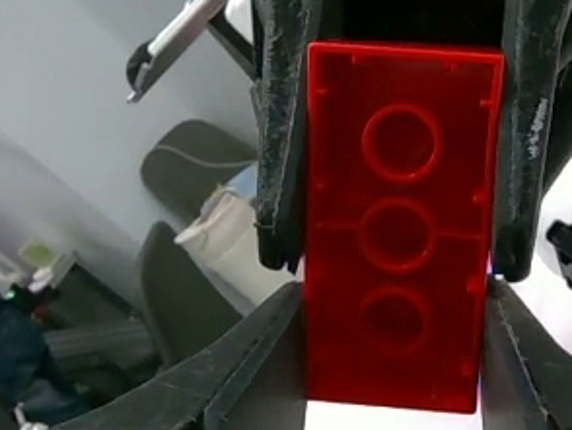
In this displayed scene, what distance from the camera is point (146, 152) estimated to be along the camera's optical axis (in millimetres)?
2874

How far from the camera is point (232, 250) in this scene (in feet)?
2.81

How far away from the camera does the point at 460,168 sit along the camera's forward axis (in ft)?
0.39

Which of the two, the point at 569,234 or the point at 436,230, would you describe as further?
the point at 569,234

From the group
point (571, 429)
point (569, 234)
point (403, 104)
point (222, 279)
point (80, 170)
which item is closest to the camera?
point (571, 429)

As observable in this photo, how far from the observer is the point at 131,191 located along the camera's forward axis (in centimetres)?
286.5

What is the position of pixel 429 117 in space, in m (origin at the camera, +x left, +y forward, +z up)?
(-0.022, 0.118, 0.015)

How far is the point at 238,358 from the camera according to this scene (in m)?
0.11

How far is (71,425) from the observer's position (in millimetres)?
86

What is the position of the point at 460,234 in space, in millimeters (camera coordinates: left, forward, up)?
(-28, 121, -3)

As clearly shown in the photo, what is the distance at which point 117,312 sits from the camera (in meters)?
3.06

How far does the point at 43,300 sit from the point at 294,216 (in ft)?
9.16

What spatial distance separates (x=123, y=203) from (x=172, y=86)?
18.03 inches

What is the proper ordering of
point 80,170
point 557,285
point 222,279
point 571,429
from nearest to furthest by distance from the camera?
1. point 571,429
2. point 557,285
3. point 222,279
4. point 80,170

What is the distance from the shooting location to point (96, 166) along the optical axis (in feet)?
9.22

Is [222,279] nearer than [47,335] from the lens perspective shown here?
Yes

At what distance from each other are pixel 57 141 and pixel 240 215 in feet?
6.70

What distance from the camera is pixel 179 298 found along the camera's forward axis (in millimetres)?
1949

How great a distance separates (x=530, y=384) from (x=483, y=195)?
0.04m

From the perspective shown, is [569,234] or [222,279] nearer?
[569,234]

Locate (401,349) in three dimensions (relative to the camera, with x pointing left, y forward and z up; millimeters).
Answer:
(-20, 129, -23)

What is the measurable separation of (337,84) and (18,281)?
285.5cm

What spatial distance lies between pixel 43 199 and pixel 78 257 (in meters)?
0.27
